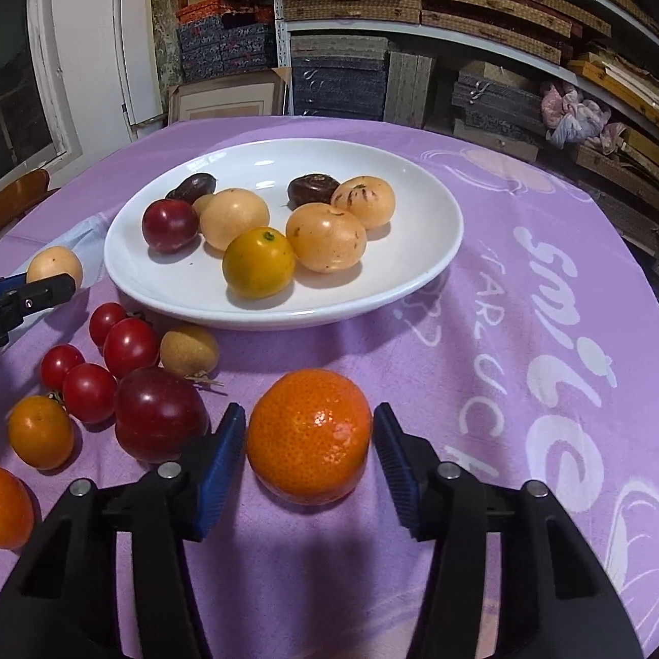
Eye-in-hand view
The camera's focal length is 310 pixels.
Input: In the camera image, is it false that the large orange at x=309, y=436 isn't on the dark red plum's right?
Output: Yes.
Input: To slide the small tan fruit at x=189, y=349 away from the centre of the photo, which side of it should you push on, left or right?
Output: Right.
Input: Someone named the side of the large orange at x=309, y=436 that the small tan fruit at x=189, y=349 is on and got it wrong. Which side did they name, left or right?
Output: Right.
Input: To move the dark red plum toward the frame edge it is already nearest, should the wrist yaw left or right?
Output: Right.
